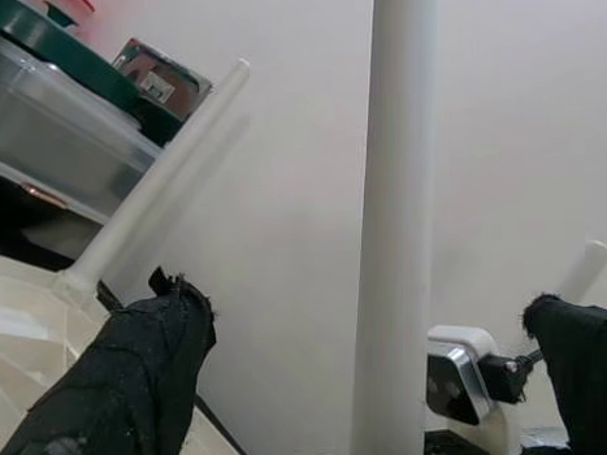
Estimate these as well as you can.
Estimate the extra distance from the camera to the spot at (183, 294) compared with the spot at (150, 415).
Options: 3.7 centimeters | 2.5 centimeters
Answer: 2.5 centimeters
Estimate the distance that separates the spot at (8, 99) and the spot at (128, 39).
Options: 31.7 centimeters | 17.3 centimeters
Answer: 31.7 centimeters
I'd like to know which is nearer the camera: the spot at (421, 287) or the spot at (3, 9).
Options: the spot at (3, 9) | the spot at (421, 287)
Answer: the spot at (421, 287)
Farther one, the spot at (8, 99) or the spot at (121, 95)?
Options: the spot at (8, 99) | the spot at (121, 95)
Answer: the spot at (121, 95)
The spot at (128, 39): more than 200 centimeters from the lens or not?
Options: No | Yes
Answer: No
